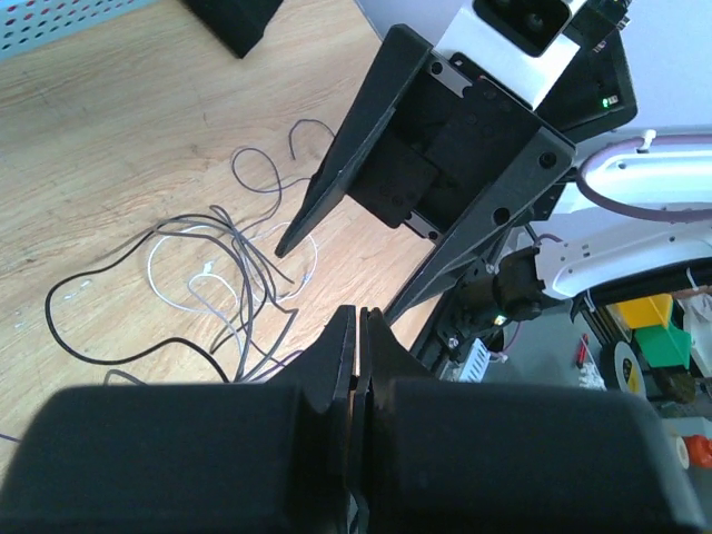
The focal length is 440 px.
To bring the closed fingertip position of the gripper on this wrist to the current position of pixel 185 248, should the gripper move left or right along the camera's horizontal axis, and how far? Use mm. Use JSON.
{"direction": "left", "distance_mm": 160}

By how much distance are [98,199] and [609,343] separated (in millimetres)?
1053

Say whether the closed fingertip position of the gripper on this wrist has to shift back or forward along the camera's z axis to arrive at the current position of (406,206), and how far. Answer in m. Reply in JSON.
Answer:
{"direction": "forward", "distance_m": 0.109}

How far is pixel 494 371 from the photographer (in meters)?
0.69

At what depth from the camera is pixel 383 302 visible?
57.5cm

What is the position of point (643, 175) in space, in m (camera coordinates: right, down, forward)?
(0.218, -0.070, 0.327)

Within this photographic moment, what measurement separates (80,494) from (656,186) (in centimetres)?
40.0

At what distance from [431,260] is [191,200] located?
0.32 m

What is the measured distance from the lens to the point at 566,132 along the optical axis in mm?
269

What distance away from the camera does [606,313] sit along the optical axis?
3.416ft

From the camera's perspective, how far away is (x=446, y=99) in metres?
0.22

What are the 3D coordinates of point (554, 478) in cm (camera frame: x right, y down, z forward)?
(1.4, 1.5, 3.0)

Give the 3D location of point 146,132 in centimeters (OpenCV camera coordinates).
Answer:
(-20.9, -13.5, 43.1)

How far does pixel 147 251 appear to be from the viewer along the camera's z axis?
39.9 centimetres

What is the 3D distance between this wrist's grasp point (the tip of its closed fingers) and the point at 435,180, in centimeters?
12.9

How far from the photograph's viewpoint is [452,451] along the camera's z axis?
3.1 cm

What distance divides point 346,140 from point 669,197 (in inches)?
11.11

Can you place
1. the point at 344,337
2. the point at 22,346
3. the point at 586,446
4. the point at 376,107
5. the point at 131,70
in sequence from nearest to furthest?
the point at 586,446
the point at 344,337
the point at 376,107
the point at 22,346
the point at 131,70

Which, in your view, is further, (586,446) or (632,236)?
(632,236)

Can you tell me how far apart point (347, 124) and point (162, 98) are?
1.085 feet

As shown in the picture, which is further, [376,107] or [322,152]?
[322,152]

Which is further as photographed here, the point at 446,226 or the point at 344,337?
the point at 446,226

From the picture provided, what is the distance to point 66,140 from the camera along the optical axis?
1.247ft

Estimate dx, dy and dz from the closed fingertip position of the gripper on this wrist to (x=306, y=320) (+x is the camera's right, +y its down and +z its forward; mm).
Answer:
(-50, 41, 341)

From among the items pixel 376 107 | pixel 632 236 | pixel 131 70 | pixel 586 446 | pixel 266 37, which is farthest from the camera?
pixel 266 37

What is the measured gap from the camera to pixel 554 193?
1.110 ft

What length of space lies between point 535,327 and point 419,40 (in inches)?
27.95
